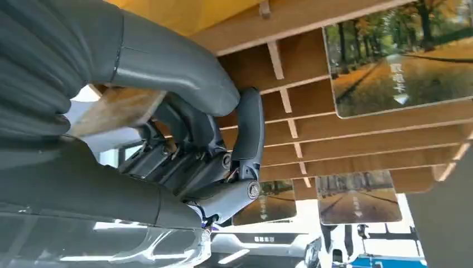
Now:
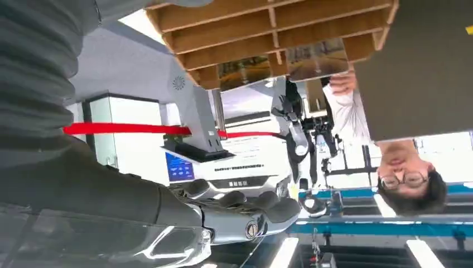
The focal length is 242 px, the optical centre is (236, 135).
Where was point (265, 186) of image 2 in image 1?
[293, 246]
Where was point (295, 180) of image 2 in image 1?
[328, 249]
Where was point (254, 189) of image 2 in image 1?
[280, 247]
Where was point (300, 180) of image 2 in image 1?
[334, 251]
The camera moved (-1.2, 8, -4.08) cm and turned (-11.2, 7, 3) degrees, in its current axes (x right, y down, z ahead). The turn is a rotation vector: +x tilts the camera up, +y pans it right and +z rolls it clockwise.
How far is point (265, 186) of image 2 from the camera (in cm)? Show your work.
Same point in image 1: (293, 246)
Lens distortion: small
Corrected for the turn = (293, 246) rotated by (11.2, -7, -3) degrees = (264, 189)
Parallax in y = 189 - 186 = 3 px, too small to triangulate
Estimated depth ≈ 791.5 cm
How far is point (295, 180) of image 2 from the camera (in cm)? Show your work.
Same point in image 1: (328, 249)
Lens distortion: small
Corrected for the turn = (328, 249) rotated by (11.2, -7, -3) degrees = (295, 189)
Parallax in y = 189 - 180 = 9 px, too small to triangulate
Estimated depth ≈ 204.6 cm
